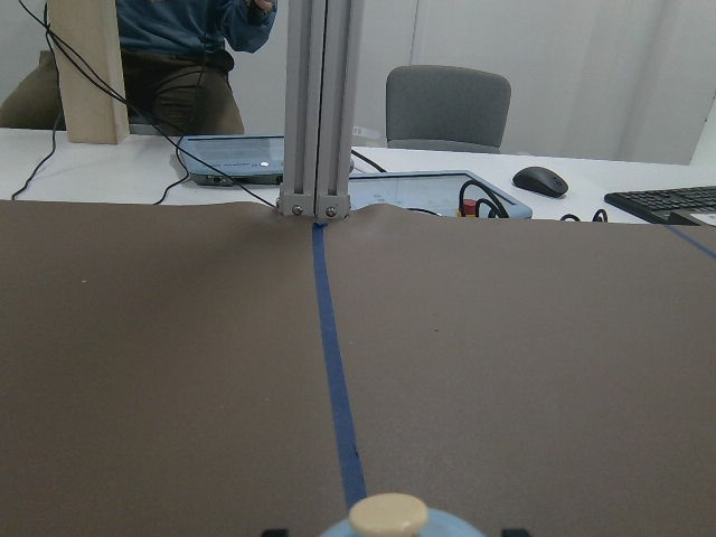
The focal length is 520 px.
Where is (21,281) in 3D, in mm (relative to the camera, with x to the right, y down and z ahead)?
(-241, 8, 371)

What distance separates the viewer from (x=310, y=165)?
0.495m

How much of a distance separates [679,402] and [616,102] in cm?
206.9

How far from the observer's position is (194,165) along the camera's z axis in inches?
34.53

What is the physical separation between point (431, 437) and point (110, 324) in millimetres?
212

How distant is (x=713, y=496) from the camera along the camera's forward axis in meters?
0.247

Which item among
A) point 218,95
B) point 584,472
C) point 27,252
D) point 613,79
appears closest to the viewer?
point 584,472

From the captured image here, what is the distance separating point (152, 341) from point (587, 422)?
0.258 meters

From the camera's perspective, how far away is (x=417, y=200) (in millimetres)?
814

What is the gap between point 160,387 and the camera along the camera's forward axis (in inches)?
11.09

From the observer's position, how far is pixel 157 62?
1.276 meters

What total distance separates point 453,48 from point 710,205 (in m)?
1.408

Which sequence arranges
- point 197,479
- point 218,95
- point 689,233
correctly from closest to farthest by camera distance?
point 197,479 → point 689,233 → point 218,95

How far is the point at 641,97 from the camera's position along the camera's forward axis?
1974mm

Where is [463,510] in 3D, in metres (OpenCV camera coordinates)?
(0.046, 0.106, 0.228)

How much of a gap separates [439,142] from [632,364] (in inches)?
58.04

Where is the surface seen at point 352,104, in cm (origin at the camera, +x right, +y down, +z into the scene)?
(-0.5, -15.3, 47.9)

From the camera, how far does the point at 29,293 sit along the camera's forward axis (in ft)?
1.171

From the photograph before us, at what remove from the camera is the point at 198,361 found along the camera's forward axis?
0.304 metres

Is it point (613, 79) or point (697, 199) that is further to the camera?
point (613, 79)

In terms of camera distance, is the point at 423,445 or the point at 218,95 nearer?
the point at 423,445

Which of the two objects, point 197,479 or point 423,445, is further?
point 423,445

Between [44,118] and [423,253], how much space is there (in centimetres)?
108.2
